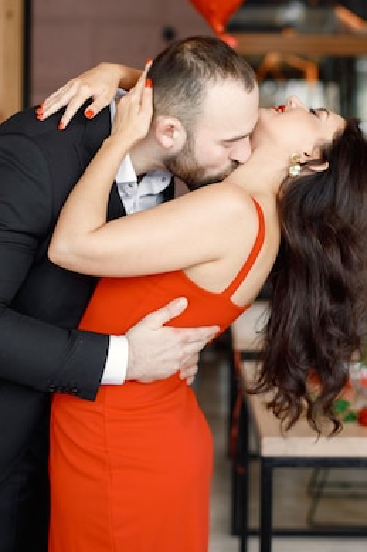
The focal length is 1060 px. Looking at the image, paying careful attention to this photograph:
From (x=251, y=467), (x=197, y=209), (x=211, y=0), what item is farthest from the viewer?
(x=251, y=467)

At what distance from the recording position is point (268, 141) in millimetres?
2110

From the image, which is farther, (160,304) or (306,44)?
(306,44)

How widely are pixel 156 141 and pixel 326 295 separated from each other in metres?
0.49

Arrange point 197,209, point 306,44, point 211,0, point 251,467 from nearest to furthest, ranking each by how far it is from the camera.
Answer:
point 197,209, point 211,0, point 251,467, point 306,44

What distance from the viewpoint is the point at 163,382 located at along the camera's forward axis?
80.6 inches

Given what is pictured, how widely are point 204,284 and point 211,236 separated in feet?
0.37

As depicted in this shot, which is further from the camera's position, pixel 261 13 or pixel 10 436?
pixel 261 13

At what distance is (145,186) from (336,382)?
580mm

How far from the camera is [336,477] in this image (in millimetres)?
5242

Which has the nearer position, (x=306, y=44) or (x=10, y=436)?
(x=10, y=436)

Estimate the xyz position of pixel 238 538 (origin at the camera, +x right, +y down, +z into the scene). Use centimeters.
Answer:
(22, 106, 432)

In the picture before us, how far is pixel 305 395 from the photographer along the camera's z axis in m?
2.31

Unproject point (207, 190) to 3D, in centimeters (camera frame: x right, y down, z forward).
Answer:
(4, -16, 194)

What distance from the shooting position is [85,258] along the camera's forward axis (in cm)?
187

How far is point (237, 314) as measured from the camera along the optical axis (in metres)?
2.06

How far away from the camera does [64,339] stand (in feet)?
6.19

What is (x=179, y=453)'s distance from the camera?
2.02m

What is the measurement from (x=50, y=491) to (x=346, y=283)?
2.47 ft

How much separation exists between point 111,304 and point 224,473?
335 cm

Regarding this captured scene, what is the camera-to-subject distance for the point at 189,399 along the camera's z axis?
7.03 ft

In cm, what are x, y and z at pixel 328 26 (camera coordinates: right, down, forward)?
(119, -205, 861)

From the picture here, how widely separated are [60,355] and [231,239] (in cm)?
38
